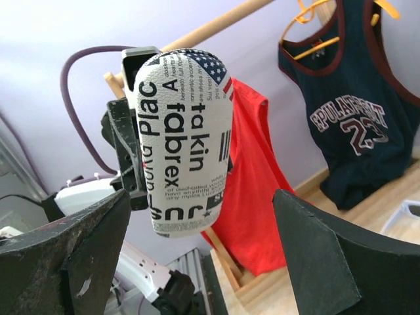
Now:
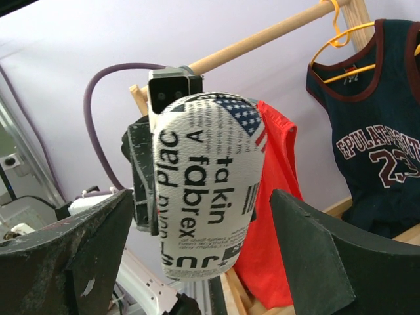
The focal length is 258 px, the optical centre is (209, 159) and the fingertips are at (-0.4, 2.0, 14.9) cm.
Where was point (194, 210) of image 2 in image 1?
[176, 157]
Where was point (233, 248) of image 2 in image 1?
[214, 197]
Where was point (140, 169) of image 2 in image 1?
[123, 139]
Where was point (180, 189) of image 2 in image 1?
[161, 137]
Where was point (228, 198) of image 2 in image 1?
[204, 144]
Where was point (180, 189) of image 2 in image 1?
[161, 137]
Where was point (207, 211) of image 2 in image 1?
[188, 158]
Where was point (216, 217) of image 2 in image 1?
[196, 164]
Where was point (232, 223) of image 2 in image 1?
[211, 170]
